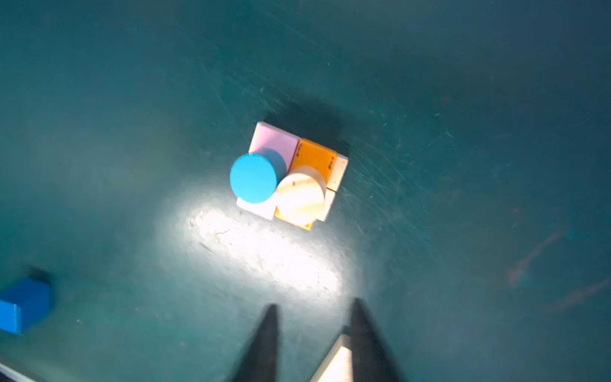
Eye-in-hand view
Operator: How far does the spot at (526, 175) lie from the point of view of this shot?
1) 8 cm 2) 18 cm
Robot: 2) 18 cm
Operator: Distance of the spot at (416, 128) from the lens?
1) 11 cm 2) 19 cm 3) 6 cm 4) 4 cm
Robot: 2) 19 cm
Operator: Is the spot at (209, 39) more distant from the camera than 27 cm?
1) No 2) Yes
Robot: 1) No
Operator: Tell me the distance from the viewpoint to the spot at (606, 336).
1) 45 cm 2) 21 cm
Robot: 2) 21 cm
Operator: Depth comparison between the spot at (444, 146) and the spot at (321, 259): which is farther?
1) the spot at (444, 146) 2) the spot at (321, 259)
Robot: 2) the spot at (321, 259)
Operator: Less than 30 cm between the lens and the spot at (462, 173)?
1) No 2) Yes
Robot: 2) Yes
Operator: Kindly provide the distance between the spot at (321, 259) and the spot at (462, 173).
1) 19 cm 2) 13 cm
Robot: 2) 13 cm
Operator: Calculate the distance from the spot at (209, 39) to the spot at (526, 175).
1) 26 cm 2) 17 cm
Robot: 1) 26 cm
